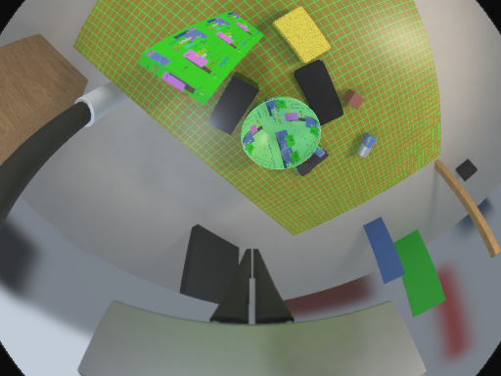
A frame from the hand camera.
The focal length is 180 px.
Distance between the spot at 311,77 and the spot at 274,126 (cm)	14.0 cm
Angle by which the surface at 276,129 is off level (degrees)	0°
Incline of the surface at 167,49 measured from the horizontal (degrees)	67°
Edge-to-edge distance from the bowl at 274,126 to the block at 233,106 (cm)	0.6 cm
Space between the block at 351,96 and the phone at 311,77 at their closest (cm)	0.9 cm
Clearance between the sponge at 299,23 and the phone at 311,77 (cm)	0.9 cm
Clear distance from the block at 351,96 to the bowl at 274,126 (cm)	8.9 cm
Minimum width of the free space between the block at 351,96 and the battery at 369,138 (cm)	8.6 cm
